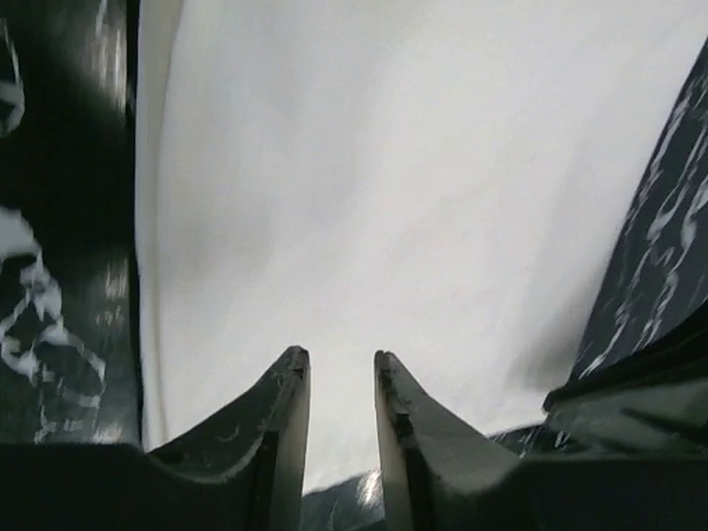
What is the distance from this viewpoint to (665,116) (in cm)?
28.5

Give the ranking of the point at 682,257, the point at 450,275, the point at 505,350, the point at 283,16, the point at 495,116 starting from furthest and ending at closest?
the point at 682,257
the point at 505,350
the point at 450,275
the point at 495,116
the point at 283,16

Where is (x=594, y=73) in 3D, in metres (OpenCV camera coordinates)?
(0.105, -0.084, 0.240)

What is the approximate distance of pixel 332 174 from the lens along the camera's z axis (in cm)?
18.8

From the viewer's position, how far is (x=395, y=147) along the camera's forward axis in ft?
0.65

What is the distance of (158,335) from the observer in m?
0.18

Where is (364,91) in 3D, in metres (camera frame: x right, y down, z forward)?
(0.003, -0.057, 0.181)

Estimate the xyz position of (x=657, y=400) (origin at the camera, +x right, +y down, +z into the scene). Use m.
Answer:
(0.146, 0.065, 0.257)

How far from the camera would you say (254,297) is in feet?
0.63

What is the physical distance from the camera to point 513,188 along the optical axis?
24.2 centimetres

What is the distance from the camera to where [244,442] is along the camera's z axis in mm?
82

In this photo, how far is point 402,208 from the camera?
212 mm

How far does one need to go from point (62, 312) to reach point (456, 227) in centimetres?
15.2

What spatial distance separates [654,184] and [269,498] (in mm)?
310

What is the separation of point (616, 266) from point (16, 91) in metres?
0.31

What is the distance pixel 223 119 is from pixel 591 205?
202 millimetres

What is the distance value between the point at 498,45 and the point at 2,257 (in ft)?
0.58

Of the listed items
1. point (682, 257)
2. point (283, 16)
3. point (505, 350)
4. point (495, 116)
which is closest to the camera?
point (283, 16)

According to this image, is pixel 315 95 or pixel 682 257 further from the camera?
pixel 682 257

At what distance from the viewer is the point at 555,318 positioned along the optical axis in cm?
31.1

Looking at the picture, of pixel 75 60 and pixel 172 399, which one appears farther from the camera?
pixel 172 399

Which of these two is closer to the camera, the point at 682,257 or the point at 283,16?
the point at 283,16

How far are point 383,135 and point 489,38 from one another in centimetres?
5.4
